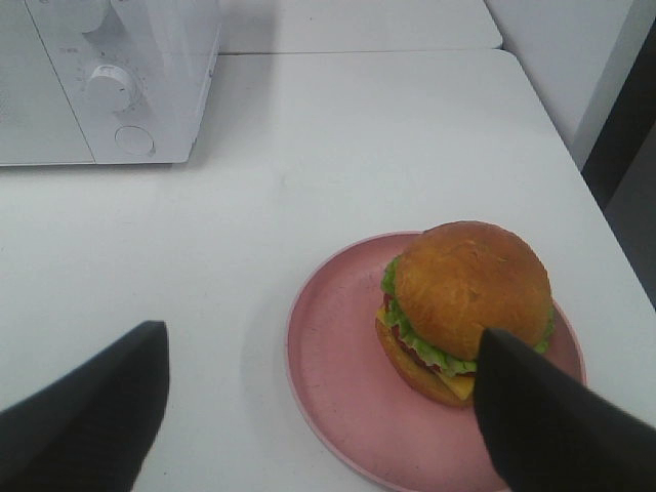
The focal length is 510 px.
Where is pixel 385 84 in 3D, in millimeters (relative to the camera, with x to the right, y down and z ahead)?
(72, -179, 645)

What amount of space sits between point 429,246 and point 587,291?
0.583 feet

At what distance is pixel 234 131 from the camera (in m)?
0.583

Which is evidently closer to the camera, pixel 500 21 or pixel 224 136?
pixel 224 136

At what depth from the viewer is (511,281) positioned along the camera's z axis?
1.025 feet

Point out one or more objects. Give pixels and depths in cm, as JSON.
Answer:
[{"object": "pink plate", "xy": [338, 380], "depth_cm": 36.9}, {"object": "burger", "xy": [470, 299], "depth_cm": 30.8}]

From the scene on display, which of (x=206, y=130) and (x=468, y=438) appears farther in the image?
(x=206, y=130)

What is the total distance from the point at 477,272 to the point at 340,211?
20.1cm

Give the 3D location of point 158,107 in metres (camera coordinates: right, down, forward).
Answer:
(-0.157, -0.111, 0.474)

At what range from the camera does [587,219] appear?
1.586 feet

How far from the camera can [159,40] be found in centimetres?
43.5

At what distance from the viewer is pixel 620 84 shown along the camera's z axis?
0.519 metres

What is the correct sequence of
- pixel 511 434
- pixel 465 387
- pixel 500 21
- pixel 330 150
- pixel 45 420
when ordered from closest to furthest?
pixel 45 420 < pixel 511 434 < pixel 465 387 < pixel 330 150 < pixel 500 21

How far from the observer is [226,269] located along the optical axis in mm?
449

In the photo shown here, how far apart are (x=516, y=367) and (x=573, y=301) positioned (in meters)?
0.359

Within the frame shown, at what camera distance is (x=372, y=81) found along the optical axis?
0.649m

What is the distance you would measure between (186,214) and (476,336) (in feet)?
0.995

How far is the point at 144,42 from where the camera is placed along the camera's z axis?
1.407 ft
